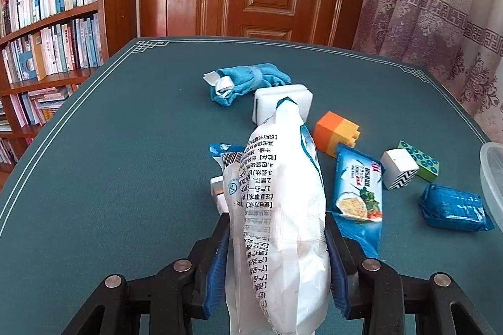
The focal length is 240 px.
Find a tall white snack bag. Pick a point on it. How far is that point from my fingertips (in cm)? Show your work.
Where the fingertips would meet: at (279, 218), depth ≈ 13.1 cm
Tall white snack bag: at (282, 195), depth ≈ 9.3 cm
Forward = object depth − fingertip depth = 9.3 − 13.1 = -3.8 cm
Right of the fingertips ≈ 0.1 cm
Down from the fingertips ≈ -1.9 cm
Distance = √(forward² + right² + down²) = √((-3.8)² + 0.1² + (-1.9)²) = 4.2 cm
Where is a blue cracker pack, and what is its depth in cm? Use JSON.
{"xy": [447, 208], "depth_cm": 19.4}
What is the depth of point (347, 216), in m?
0.178
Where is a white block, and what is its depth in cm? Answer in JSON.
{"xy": [399, 163], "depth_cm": 22.2}
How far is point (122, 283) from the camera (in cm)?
6.2
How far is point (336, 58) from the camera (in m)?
0.481
